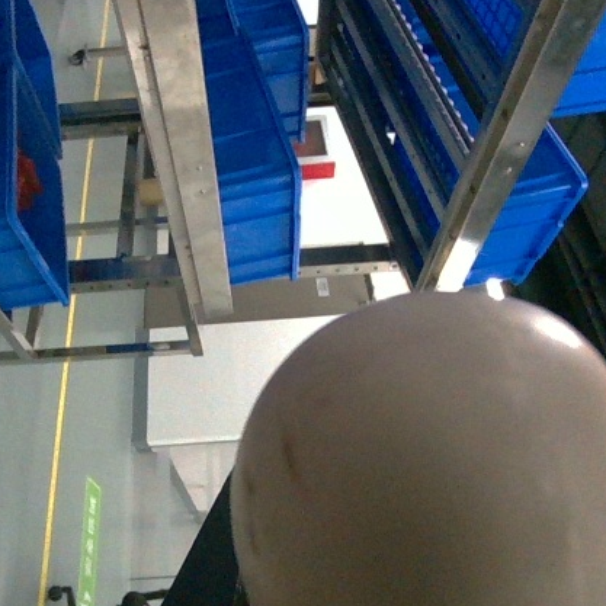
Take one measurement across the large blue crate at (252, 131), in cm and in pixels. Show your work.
True span ≈ 51.3 cm
Edge pixels: (241, 38), (271, 278)
Apparent span = sqrt((271 - 241)^2 + (278 - 38)^2) = 242 px
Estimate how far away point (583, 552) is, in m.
0.062
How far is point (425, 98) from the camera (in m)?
1.238
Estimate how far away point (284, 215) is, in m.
1.152
